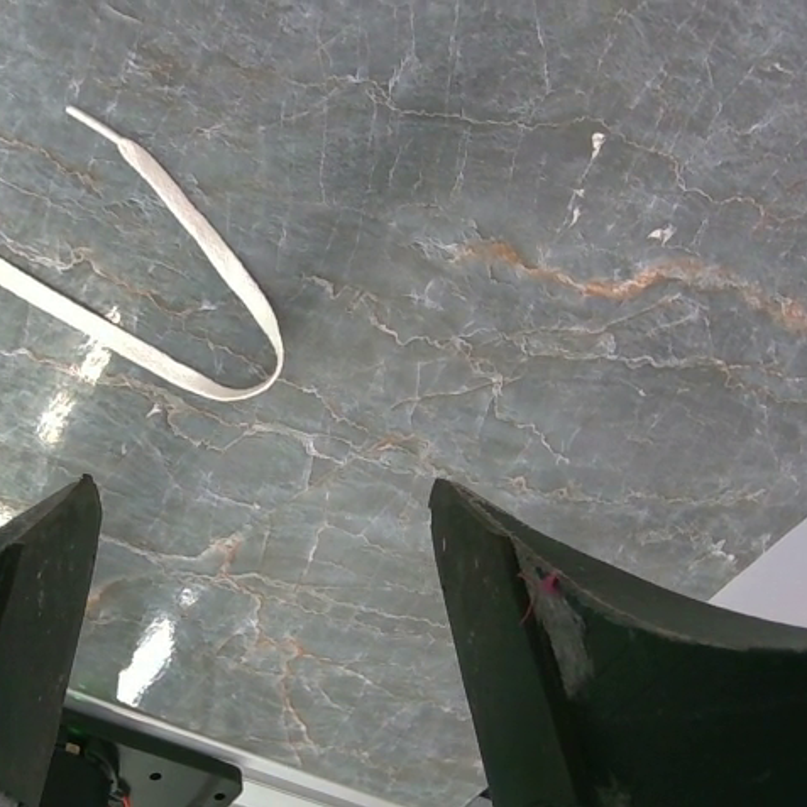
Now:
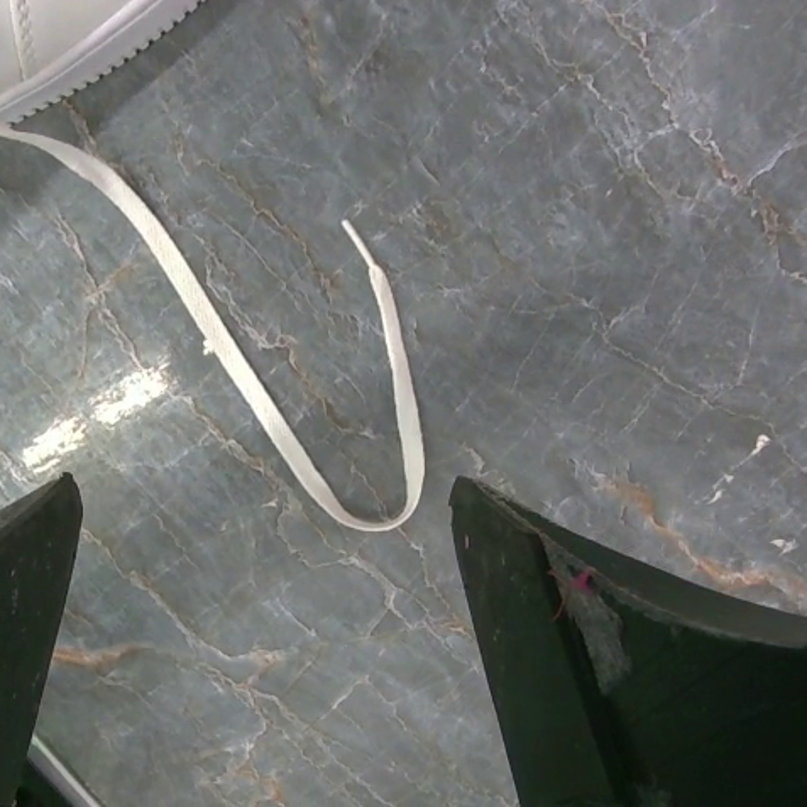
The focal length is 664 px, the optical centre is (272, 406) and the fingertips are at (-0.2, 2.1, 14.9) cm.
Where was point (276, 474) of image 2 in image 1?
[143, 382]
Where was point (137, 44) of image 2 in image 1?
out of view
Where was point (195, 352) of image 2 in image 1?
[4, 304]
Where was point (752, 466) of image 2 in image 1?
[598, 169]
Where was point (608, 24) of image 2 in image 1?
out of view
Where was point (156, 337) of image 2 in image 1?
out of view
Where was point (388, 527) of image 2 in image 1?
[270, 382]
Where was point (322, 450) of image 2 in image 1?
[173, 341]
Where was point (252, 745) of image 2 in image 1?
[256, 620]
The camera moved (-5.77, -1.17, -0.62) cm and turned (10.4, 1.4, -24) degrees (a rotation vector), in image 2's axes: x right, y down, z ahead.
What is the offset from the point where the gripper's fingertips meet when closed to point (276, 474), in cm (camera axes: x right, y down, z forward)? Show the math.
Match in image 1: (143, 382)
Lens distortion: small
Without the rotation = (143, 382) rotated by (-10.4, -1.4, 24) degrees = (122, 445)
Shift in x = 122 - 276 = -154 px
Pixels from centre = 122 - 272 = -150 px
Depth = (focal length * move right - pixels from centre * move ahead) / shift = (664 * (-5.77) - (-150) * (-0.62)) / (-154) = (-3831.28 - 93) / (-154) = -3924.28 / (-154) = 25.5 cm
Right of the camera = (x - centre x) * depth / focal length = (276 - 272) * 25.5 / 664 = 0.2 cm
Down from the camera = (y - centre y) * depth / focal length = (474 - 406) * 25.5 / 664 = 2.6 cm
Offset = (right, down, depth) - fingertips = (0.2, 2.6, 25.5) - (-0.2, 2.1, 14.9) = (0.4, 0.5, 10.6) cm
Between the fingers? no
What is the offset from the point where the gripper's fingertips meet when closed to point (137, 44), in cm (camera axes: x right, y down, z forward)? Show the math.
Match in image 1: out of view, so can't triangulate
Depth ≈ 20.2 cm
Right of the camera = (x - centre x) * depth / focal length = (137 - 272) * 20.2 / 664 = -4.1 cm
Down from the camera = (y - centre y) * depth / focal length = (44 - 406) * 20.2 / 664 = -11.0 cm
Offset = (right, down, depth) - fingertips = (-4.1, -11.0, 20.2) - (-0.2, 2.1, 14.9) = (-3.9, -13.1, 5.3) cm
Between the fingers? no
